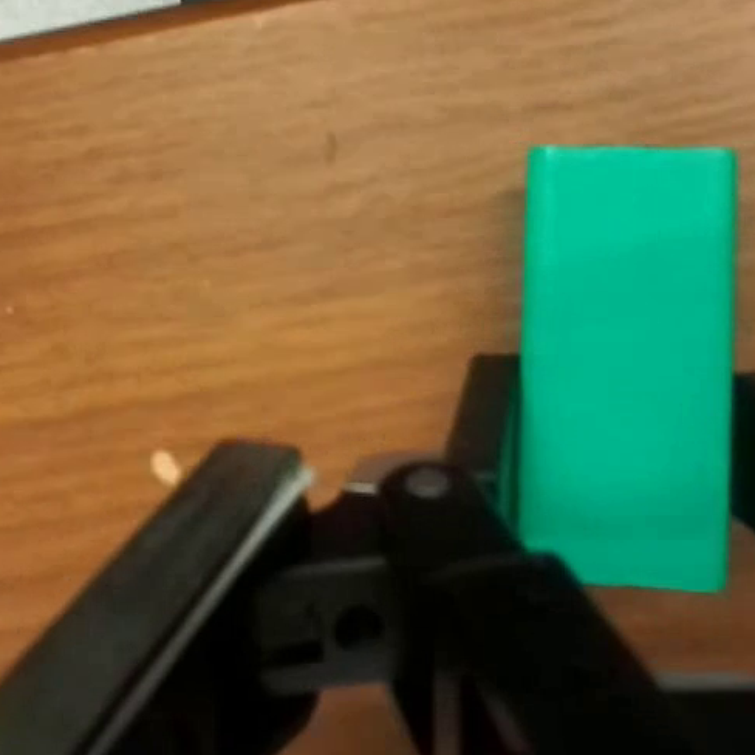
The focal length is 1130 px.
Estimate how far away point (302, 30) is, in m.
0.195
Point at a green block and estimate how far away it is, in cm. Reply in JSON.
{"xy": [630, 209], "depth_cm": 16.7}
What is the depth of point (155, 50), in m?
0.198
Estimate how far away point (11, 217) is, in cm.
20.1
